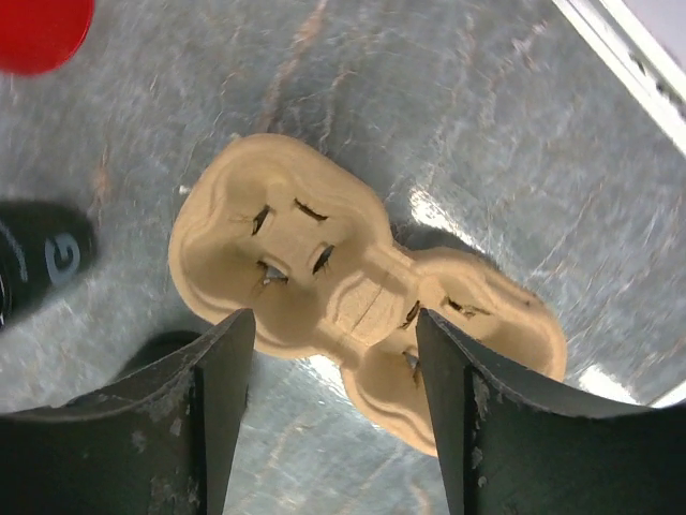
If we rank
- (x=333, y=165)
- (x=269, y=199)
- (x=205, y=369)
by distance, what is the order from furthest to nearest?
1. (x=269, y=199)
2. (x=333, y=165)
3. (x=205, y=369)

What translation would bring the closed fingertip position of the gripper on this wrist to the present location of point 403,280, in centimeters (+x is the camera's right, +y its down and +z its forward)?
(3.4, -0.9, 6.5)

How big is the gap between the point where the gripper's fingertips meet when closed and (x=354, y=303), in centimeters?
7.0

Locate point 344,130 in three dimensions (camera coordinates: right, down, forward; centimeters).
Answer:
(0.2, -7.9, 25.8)

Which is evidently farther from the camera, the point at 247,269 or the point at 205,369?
the point at 247,269

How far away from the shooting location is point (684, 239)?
26.0 cm

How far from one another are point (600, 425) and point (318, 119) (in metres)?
0.240

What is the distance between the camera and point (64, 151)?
27.2cm

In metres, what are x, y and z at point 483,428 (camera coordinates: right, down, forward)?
(0.028, 0.033, 0.082)

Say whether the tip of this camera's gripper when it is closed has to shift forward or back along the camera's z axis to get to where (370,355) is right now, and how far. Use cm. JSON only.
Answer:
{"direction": "forward", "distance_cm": 9.1}

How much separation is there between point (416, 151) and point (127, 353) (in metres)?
0.246

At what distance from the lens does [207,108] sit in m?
0.260

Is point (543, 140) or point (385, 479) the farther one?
point (385, 479)

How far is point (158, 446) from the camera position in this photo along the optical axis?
0.228ft

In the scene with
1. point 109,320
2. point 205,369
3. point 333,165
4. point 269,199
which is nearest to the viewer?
point 205,369

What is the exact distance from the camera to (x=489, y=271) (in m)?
0.215

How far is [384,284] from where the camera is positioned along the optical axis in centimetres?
21.5

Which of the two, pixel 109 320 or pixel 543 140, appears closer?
pixel 543 140

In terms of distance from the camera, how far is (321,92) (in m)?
0.254

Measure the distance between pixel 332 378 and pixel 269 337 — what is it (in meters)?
0.088

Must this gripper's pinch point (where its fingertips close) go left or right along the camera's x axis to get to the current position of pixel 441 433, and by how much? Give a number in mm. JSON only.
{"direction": "right", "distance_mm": 30}

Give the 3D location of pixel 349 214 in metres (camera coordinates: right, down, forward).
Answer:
(0.005, -0.023, 0.215)

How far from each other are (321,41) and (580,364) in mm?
268

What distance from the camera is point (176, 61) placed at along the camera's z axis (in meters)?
0.255

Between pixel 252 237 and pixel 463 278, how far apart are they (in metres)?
0.126

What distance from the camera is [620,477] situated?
4.8cm

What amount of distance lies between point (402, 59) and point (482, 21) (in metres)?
0.050
